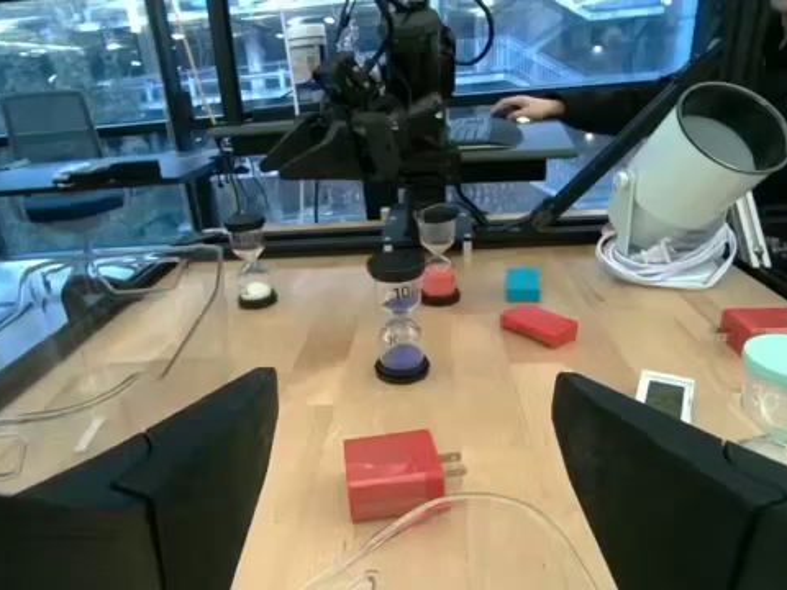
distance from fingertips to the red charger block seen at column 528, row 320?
40.8 cm
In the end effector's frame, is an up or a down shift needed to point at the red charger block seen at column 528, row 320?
down
